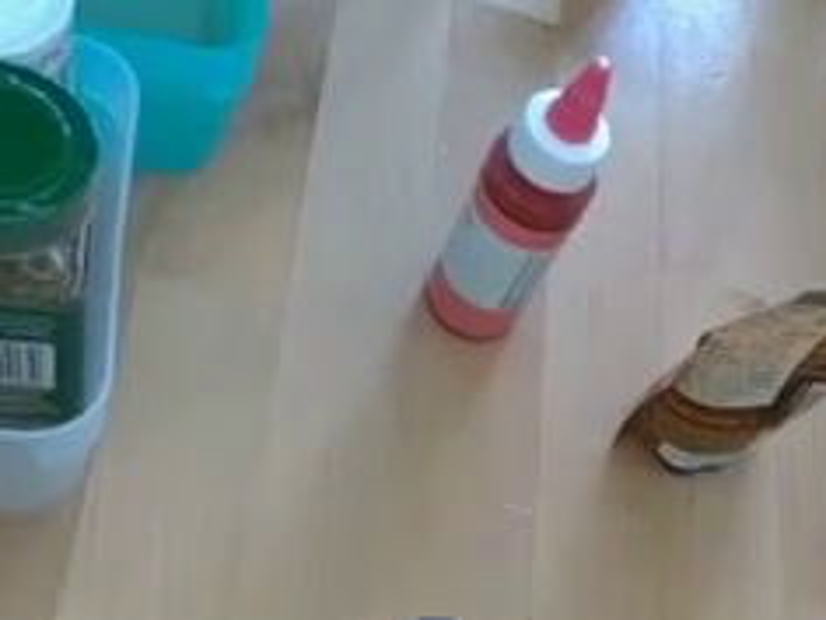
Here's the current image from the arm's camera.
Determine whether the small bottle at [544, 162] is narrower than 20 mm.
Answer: no
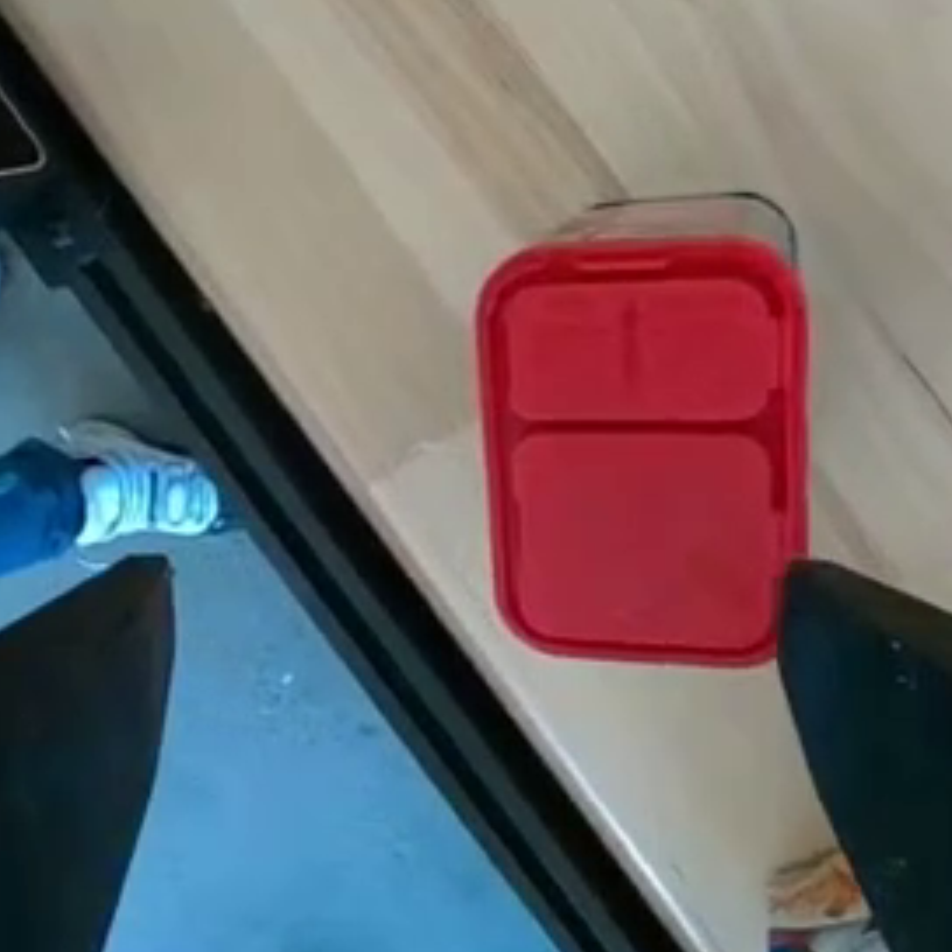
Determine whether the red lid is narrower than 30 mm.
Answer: no
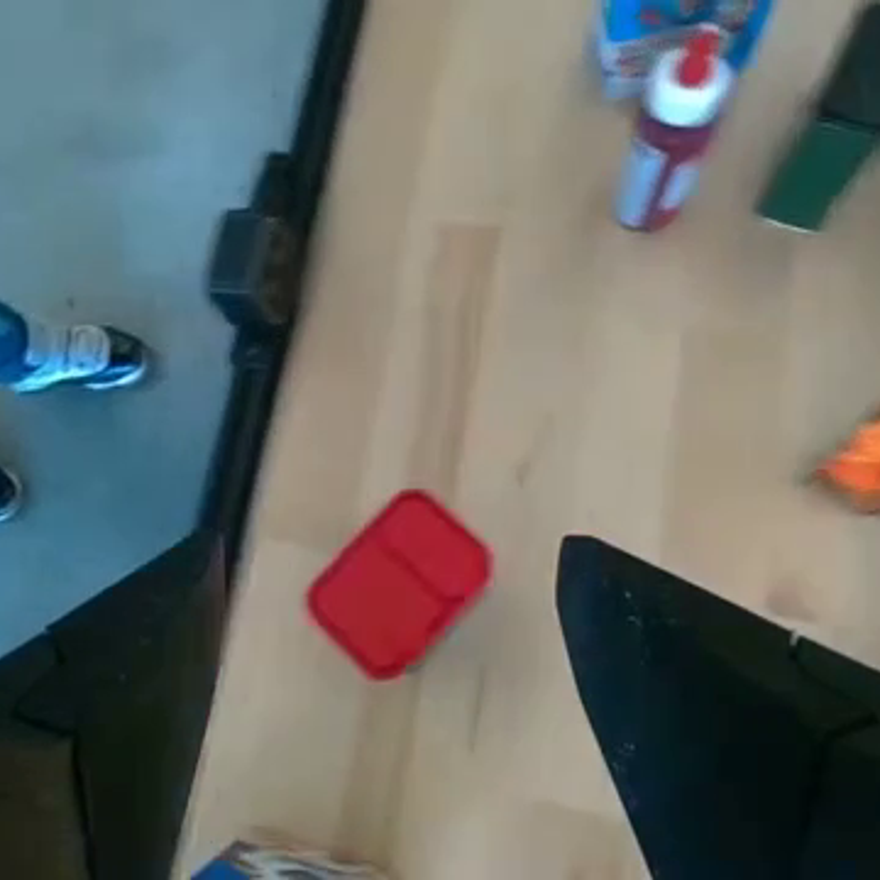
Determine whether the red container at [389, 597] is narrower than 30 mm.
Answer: no
